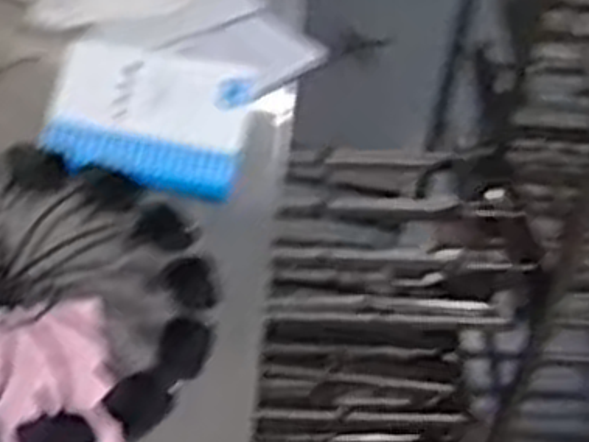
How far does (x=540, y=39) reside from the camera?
1649 mm

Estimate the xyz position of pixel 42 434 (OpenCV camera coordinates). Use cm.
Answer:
(-17.6, 15.0, 82.1)

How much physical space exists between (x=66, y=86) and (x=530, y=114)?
838 millimetres

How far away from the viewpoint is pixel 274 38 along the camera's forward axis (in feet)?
3.80

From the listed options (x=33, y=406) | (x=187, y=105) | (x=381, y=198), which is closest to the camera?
(x=33, y=406)

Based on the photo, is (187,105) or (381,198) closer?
(187,105)

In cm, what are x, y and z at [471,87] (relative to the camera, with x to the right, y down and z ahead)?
(26.1, -19.6, 179.8)

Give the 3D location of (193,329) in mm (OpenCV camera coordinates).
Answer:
(-79, 84, 926)

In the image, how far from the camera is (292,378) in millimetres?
1470

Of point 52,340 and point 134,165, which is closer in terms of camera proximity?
point 52,340

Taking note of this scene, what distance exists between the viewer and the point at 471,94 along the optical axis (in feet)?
5.92

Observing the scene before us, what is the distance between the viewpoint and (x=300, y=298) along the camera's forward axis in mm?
1351

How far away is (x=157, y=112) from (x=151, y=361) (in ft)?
0.85

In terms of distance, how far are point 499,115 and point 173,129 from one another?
77.2cm

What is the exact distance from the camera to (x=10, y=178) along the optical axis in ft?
3.33

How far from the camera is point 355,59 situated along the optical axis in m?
2.57

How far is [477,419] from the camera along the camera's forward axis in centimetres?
172.8

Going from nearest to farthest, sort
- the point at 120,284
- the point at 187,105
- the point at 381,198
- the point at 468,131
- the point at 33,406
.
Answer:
the point at 33,406
the point at 120,284
the point at 187,105
the point at 381,198
the point at 468,131

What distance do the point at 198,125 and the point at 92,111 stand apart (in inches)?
3.76

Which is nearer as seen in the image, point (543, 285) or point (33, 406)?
point (33, 406)

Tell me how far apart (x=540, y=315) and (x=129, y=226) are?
742mm

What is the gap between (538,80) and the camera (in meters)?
1.67

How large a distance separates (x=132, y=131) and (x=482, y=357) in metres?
0.88
